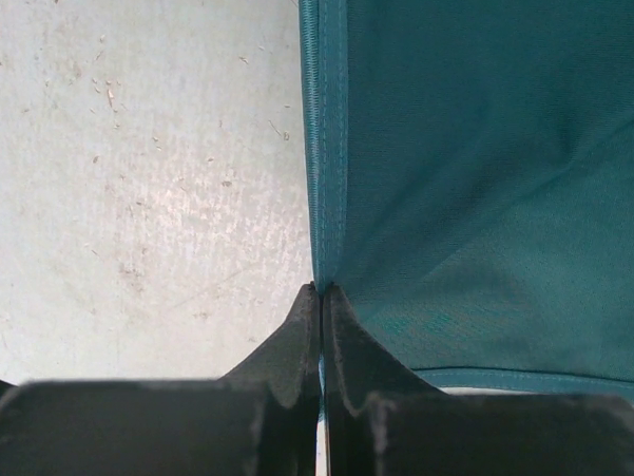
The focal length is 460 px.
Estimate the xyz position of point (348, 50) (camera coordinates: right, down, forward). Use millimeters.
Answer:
(10, -60, 146)

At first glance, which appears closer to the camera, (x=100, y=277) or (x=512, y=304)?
(x=512, y=304)

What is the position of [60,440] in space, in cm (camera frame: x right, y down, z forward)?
(-1.7, 1.4, 3.1)

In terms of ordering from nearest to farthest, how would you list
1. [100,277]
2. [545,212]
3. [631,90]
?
1. [631,90]
2. [545,212]
3. [100,277]

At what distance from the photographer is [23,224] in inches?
8.76

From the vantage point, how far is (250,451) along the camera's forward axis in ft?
0.102

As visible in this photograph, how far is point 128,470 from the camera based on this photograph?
0.030 m

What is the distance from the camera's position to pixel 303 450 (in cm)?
5.0

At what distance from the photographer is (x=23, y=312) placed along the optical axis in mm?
247

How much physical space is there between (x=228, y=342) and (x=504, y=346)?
12.6 centimetres

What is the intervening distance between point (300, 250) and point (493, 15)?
0.111 m

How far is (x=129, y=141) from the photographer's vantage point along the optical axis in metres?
0.192

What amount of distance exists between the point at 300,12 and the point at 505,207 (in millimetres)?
96

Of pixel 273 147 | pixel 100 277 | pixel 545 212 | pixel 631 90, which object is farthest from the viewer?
pixel 100 277

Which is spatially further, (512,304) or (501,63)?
(512,304)

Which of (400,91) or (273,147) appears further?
(273,147)

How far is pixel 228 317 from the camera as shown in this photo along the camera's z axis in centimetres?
21.7

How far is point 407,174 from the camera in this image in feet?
0.528

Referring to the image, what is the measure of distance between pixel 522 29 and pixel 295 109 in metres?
0.079

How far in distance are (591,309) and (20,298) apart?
0.894 ft

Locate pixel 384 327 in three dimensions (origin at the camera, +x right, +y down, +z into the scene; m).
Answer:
(0.029, 0.038, 0.191)

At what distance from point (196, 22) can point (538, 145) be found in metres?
0.127

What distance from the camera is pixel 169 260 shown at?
0.211m
